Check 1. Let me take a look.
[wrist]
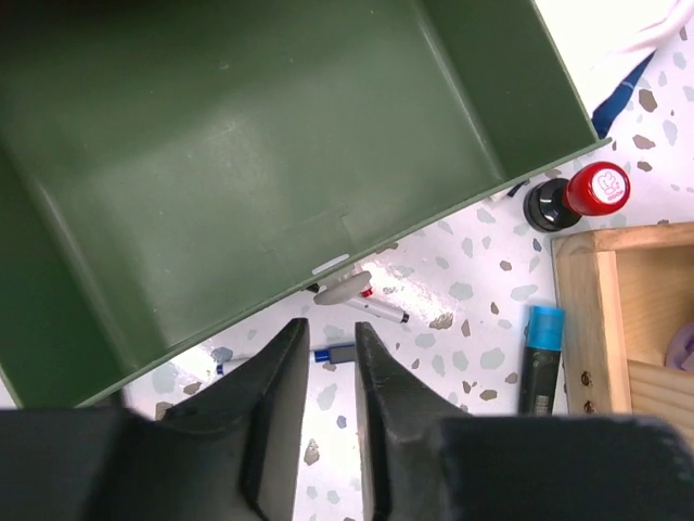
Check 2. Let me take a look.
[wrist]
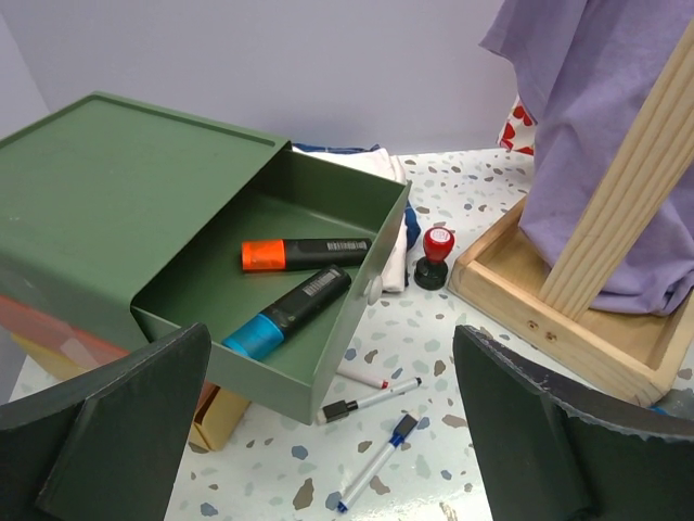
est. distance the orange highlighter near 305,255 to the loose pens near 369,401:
173 millimeters
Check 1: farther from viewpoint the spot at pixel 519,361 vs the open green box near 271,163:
the spot at pixel 519,361
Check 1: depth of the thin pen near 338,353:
308 millimeters
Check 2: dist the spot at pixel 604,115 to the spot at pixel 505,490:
416 millimeters
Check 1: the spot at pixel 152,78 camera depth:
169 millimeters
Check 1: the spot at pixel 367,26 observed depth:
182 millimeters
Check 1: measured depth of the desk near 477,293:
334 millimeters
